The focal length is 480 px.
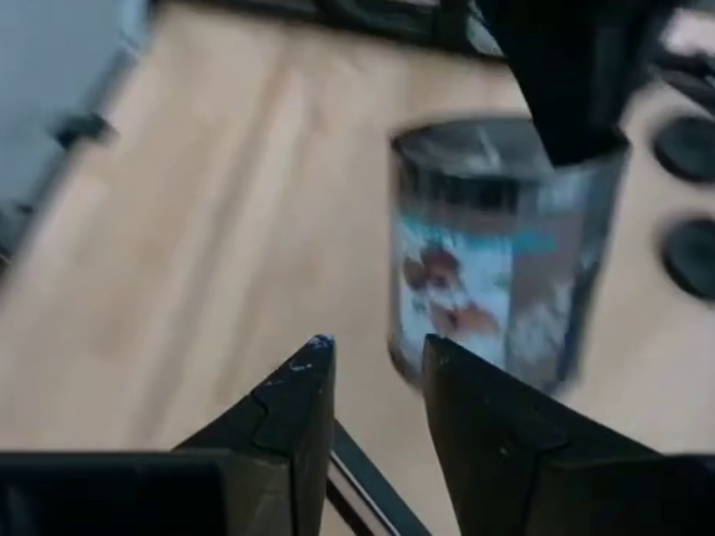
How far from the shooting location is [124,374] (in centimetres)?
41.5

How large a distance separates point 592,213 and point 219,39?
62.5cm

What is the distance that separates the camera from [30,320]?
1.407ft

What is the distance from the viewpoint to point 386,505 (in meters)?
0.254

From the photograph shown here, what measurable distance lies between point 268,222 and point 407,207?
365 millimetres

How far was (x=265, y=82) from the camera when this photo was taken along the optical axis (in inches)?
23.93

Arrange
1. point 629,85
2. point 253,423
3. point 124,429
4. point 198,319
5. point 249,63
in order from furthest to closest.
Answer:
point 249,63 → point 198,319 → point 124,429 → point 629,85 → point 253,423

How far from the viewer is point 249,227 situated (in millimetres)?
502

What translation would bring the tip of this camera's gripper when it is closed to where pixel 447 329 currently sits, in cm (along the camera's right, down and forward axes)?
(2.7, 0.2, 6.1)

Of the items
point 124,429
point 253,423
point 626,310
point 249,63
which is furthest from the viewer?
point 249,63

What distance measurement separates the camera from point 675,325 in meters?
0.327

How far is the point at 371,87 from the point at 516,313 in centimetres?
52.2

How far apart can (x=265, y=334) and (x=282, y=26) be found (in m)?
0.457

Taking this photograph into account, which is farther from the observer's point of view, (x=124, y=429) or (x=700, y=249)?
(x=124, y=429)

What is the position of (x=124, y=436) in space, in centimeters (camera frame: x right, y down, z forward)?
(-19.8, 14.3, 39.0)

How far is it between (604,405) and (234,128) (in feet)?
1.550

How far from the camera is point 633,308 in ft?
1.083

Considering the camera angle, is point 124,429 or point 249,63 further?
point 249,63

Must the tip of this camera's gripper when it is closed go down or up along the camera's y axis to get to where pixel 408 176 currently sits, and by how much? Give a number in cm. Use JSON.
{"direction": "up", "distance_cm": 4.9}

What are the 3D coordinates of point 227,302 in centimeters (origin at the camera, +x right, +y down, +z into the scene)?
(-12.7, 3.4, 45.8)

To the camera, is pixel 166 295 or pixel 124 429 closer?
pixel 124 429

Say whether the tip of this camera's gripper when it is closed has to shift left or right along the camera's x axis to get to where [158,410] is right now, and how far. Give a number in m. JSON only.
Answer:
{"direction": "left", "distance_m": 0.177}

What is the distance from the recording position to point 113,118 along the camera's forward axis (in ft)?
1.823

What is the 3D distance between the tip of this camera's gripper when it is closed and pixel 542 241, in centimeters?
7.1

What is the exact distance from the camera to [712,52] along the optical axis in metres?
0.692

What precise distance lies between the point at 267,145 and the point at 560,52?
443 millimetres

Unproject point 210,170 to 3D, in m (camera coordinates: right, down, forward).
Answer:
(-0.166, -0.110, 0.533)
